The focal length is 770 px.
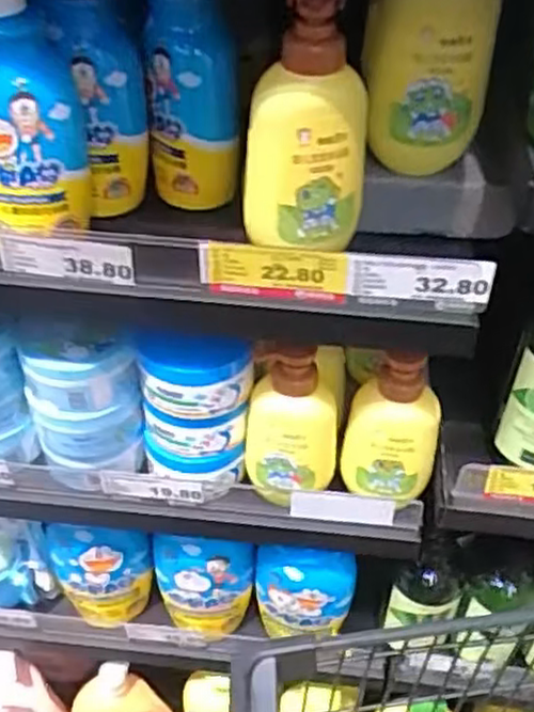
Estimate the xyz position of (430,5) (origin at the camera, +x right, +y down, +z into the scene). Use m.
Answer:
(0.093, -0.199, 0.444)

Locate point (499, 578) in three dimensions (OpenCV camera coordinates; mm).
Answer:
(231, 221, 753)

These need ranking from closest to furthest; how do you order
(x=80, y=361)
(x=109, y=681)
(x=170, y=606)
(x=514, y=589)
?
(x=80, y=361) < (x=514, y=589) < (x=170, y=606) < (x=109, y=681)

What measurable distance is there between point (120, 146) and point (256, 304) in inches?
5.79

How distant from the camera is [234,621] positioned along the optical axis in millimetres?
854

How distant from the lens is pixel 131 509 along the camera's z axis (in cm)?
69.3

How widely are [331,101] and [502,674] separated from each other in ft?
2.13

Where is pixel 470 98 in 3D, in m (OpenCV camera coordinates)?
(0.132, -0.166, 0.501)

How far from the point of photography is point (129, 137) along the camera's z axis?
21.00 inches

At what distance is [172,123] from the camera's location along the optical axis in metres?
0.53

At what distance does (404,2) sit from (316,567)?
50.6cm

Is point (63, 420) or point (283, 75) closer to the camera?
point (283, 75)

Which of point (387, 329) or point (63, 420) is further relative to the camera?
point (63, 420)

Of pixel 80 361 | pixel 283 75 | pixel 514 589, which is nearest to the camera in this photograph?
pixel 283 75

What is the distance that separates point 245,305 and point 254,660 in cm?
25.8

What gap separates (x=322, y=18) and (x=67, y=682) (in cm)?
103.6

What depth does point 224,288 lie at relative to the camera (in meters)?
0.51

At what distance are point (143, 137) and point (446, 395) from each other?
35.1 centimetres

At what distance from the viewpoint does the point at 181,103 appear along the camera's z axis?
0.53 metres

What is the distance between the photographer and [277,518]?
680 mm

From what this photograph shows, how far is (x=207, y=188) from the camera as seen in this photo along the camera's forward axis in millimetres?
569

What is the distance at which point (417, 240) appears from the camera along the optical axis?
56.6 cm

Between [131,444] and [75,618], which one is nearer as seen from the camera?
[131,444]
